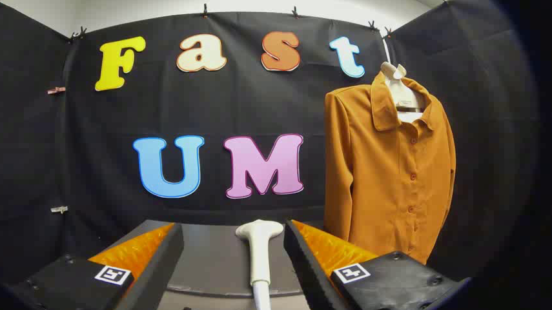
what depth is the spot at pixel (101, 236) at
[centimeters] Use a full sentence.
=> The spot at pixel (101, 236) is at a depth of 79.6 centimeters.
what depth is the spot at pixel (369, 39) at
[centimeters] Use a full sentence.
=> The spot at pixel (369, 39) is at a depth of 108.6 centimeters.
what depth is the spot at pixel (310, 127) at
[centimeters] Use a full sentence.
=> The spot at pixel (310, 127) is at a depth of 99.5 centimeters.
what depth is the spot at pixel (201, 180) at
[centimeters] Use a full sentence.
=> The spot at pixel (201, 180) is at a depth of 89.2 centimeters.
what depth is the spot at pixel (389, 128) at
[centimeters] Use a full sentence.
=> The spot at pixel (389, 128) is at a depth of 44.0 centimeters.
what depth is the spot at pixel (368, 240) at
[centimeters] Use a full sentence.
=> The spot at pixel (368, 240) is at a depth of 44.4 centimeters.
